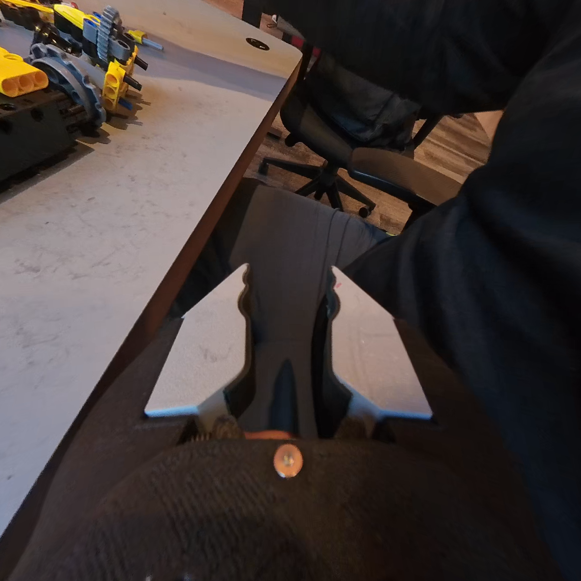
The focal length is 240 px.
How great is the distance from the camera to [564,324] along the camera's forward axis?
115 mm

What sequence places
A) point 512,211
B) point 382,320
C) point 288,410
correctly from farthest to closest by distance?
point 288,410 > point 512,211 > point 382,320

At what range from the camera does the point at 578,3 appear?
17.7 centimetres

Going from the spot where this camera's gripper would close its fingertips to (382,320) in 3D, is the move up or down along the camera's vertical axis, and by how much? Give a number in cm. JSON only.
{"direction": "down", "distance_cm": 2.6}

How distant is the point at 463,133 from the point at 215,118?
3.864 m

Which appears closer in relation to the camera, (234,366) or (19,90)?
(234,366)

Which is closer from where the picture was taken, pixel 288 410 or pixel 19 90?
pixel 19 90

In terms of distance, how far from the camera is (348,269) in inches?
11.11

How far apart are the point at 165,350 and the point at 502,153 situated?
0.765 feet

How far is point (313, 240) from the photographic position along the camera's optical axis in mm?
301

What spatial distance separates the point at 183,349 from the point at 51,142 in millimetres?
145

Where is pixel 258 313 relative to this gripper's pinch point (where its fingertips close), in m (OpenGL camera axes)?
(-0.032, -0.039, -0.100)

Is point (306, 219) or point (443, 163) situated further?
point (443, 163)

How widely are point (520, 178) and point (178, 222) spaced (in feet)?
0.687

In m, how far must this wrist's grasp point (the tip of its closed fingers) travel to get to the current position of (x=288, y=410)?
0.126

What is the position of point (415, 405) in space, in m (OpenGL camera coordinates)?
(0.033, -0.030, -0.064)

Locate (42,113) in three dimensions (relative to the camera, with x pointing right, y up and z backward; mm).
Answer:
(-124, 88, -122)

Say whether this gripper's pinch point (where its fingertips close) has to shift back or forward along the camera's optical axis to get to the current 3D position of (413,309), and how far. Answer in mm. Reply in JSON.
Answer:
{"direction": "forward", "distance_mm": 31}

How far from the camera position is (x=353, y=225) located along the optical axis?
0.338m

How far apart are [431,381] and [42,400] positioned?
0.131m

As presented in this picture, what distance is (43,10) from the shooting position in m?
0.210

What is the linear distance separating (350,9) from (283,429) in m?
0.400

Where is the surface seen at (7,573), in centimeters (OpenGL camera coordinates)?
(-8.2, -8.2, -7.1)

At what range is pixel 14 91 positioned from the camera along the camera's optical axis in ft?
0.376

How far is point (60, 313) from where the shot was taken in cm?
10.3

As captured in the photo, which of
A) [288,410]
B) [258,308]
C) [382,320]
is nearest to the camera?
[382,320]

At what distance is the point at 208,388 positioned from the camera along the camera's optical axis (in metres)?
0.068
